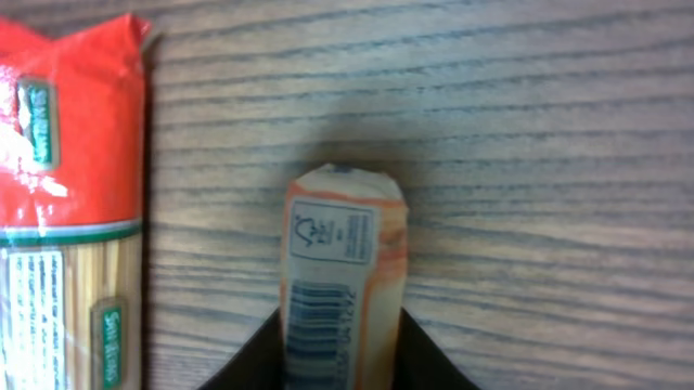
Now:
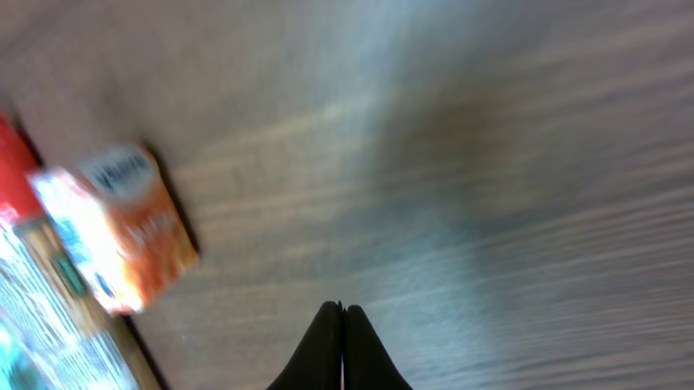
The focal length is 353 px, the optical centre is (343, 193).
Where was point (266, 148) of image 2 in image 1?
[571, 244]
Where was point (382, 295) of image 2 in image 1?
out of view
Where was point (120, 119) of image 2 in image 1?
[343, 115]
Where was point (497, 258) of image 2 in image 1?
out of view
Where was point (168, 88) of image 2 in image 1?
[458, 101]
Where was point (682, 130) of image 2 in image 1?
out of view
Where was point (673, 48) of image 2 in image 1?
out of view
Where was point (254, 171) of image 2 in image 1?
[533, 270]
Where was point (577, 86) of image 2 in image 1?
out of view
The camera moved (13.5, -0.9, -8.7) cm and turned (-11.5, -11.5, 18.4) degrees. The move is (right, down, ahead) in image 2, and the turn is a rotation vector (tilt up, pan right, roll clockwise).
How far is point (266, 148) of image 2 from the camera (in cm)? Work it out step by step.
Same point in image 1: (571, 244)
Lens distortion: small
Corrected for the turn = (571, 244) rotated by (11.5, 11.5, -18.4) degrees = (685, 75)
Parallax in x = 685 - 266 = 419 px
Pixels from centre = 685 - 343 = 342 px
Depth = (focal length × move right - pixels from centre × move ahead) / parallax = (353 × 13.5 - 342 × (-8.7)) / 419 = (4765.5 - (-2975.4)) / 419 = 7740.9 / 419 = 18.5 cm
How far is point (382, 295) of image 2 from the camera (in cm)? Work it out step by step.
Same point in image 1: out of view, so can't triangulate
Depth ≈ 20.0 cm
